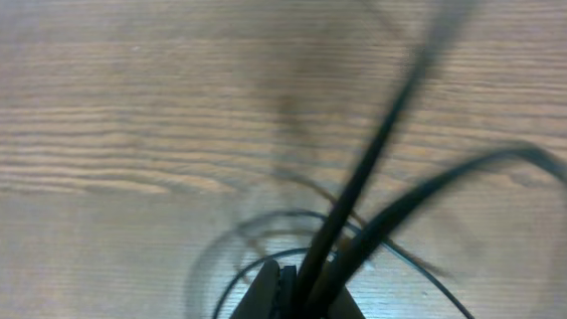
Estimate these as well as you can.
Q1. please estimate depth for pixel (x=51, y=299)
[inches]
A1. 11.7 in

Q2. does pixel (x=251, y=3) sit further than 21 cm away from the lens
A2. yes

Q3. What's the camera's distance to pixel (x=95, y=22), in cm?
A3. 31.8 cm

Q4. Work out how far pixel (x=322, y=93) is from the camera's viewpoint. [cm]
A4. 29.4 cm

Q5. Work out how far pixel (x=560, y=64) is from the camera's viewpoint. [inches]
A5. 11.0 in

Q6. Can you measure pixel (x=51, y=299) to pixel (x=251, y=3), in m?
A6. 0.323 m

